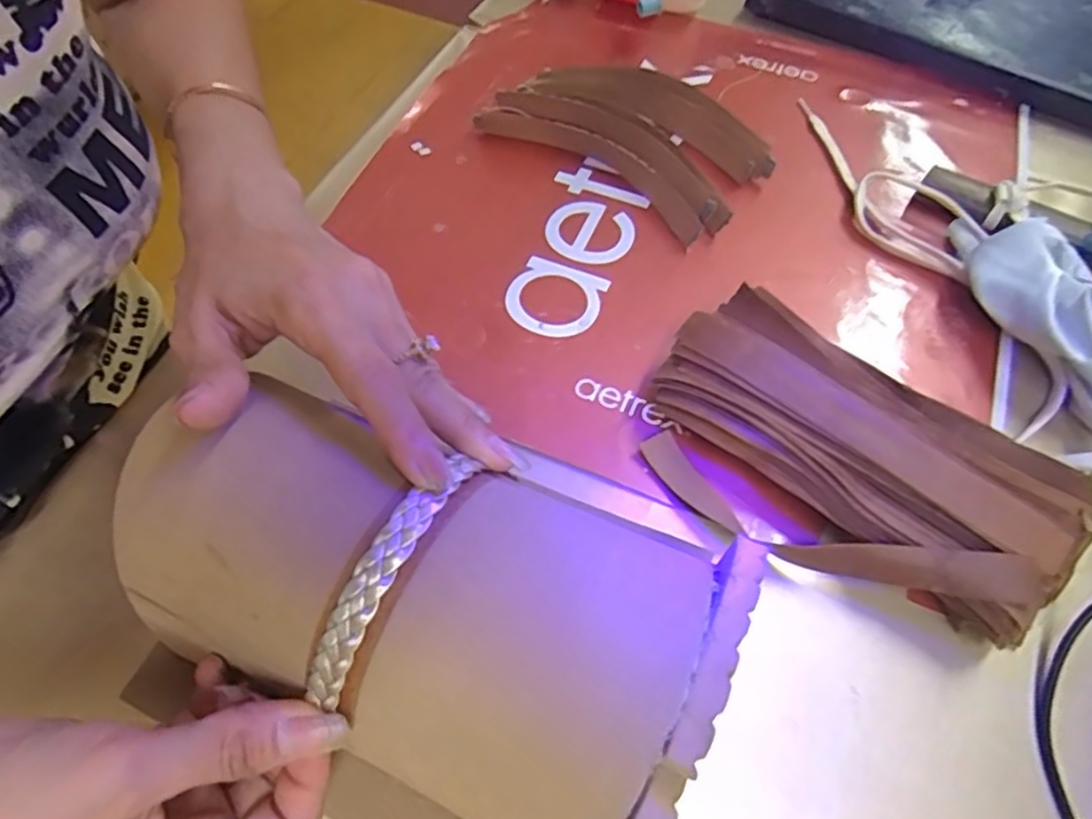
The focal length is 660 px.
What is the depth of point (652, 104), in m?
0.461
